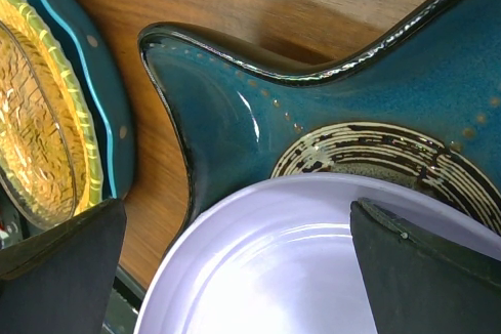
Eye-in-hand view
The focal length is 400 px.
[INFO] Euclidean distance to the lavender plate seen at x=255, y=309 from fingertips: 0.065m
